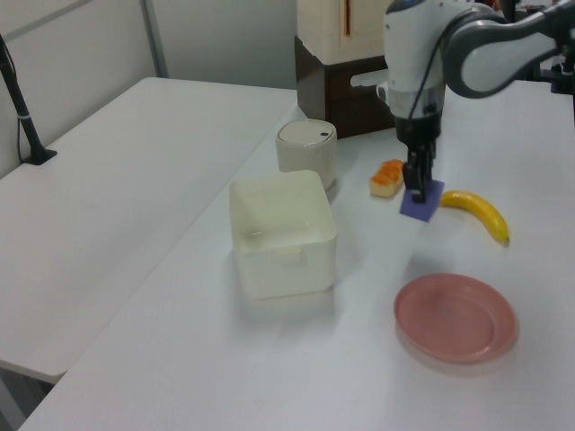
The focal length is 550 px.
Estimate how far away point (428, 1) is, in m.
0.798
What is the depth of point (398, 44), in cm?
82.7
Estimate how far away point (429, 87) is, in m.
0.861
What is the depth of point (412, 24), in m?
0.804
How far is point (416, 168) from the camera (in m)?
0.922
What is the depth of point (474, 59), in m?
0.738
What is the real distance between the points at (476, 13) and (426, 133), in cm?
20.0
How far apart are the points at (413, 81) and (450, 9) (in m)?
0.114
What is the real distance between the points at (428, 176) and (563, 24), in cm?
37.4
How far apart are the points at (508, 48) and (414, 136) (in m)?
0.223
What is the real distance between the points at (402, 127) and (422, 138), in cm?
4.0
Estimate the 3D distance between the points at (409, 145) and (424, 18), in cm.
21.4
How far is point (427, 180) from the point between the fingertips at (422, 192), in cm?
2.8
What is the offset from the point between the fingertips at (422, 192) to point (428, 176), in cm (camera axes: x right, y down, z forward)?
1.1, -3.1, 0.5
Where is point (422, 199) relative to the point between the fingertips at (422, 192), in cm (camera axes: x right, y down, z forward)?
-0.7, 1.4, -2.9
